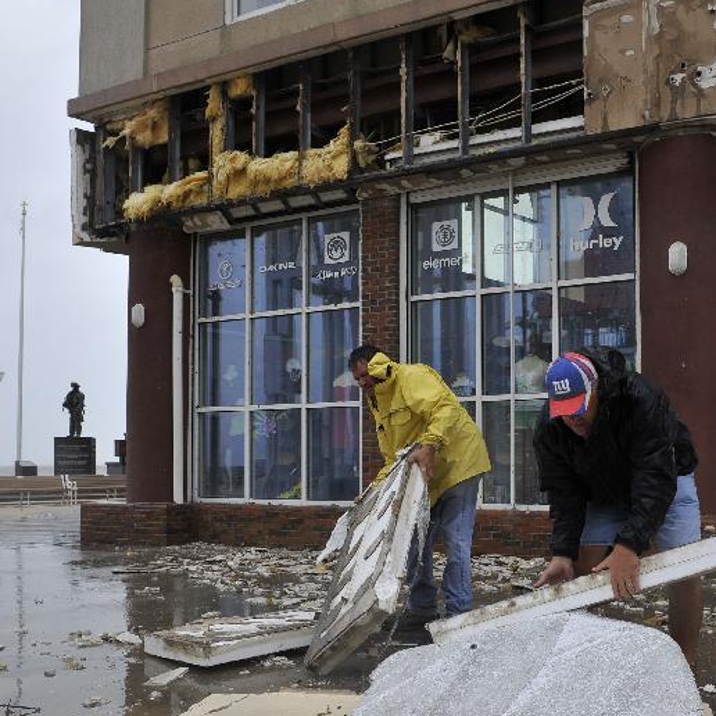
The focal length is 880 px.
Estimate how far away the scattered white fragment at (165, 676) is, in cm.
466.0
